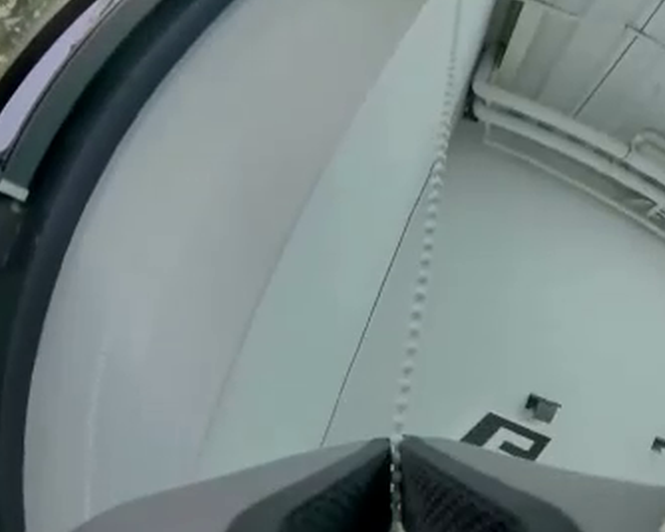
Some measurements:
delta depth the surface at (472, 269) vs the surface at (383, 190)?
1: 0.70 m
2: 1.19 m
2
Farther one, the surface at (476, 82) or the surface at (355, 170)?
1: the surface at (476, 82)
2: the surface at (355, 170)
1
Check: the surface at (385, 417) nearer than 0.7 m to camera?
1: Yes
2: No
2
